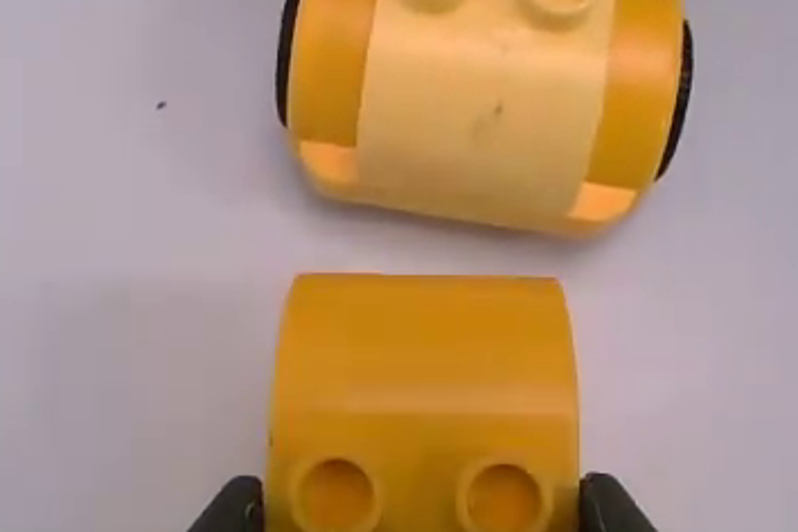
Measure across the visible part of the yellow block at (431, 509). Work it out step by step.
Real size ~ 3.0 cm
Edges: (267, 509), (575, 509)
Size in pixels = 575 - 267 = 308 px
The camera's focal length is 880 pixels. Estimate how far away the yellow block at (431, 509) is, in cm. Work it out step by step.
Distance from the camera = focal length * real size / size in pixels = 880 * 3.0 / 308 = 8.6 cm
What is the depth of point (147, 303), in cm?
14.4
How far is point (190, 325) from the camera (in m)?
0.14
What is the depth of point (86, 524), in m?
0.13
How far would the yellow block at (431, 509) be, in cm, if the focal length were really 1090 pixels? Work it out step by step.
Distance from the camera = focal length * real size / size in pixels = 1090 * 3.0 / 308 = 10.6 cm
